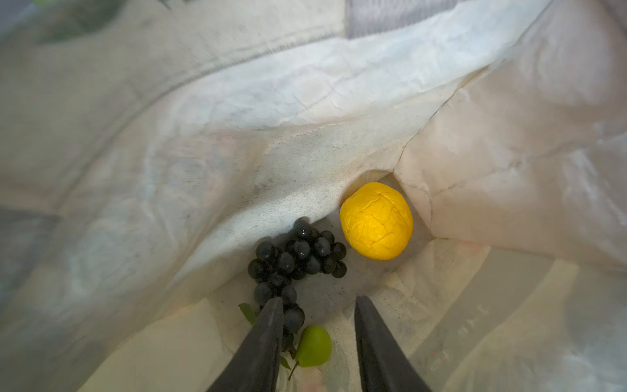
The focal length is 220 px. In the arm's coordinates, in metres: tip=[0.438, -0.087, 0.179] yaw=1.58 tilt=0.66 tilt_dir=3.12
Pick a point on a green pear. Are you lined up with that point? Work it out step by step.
Green pear: pixel (313, 346)
Going straight down, the gripper lands at: (311, 268)
Error right in the picture ≈ 0.002 m
Error up in the picture ≈ -0.070 m
Picture right, in the arm's axes = (cos(yaw), sin(yaw)) = (cos(1.58), sin(1.58)) = (-0.009, 1.000)
Picture up, in the arm's axes = (-sin(yaw), cos(yaw)) = (-1.000, -0.009)
Move = error right * picture right + error up * picture up = 0.002 * (-0.009, 1.000) + (-0.070) * (-1.000, -0.009) = (0.070, 0.003) m
Goal = tip + move = (0.438, -0.087) + (0.070, 0.003) = (0.508, -0.084) m
Distance to move = sqrt(0.070^2 + 0.003^2) = 0.070 m
Lined up (within 0.02 m)? 0.070 >= 0.02, so no
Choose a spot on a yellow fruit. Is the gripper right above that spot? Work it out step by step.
Yellow fruit: pixel (376, 220)
Going straight down, the gripper lands at: (311, 268)
Error right in the picture ≈ 0.059 m
Error up in the picture ≈ 0.041 m
Picture right, in the arm's axes = (cos(yaw), sin(yaw)) = (cos(1.58), sin(1.58)) = (-0.009, 1.000)
Picture up, in the arm's axes = (-sin(yaw), cos(yaw)) = (-1.000, -0.009)
Move = error right * picture right + error up * picture up = 0.059 * (-0.009, 1.000) + 0.041 * (-1.000, -0.009) = (-0.042, 0.059) m
Goal = tip + move = (0.438, -0.087) + (-0.042, 0.059) = (0.396, -0.028) m
Distance to move = sqrt((-0.042)^2 + 0.059^2) = 0.072 m
Lined up (within 0.02 m)? 0.072 >= 0.02, so no
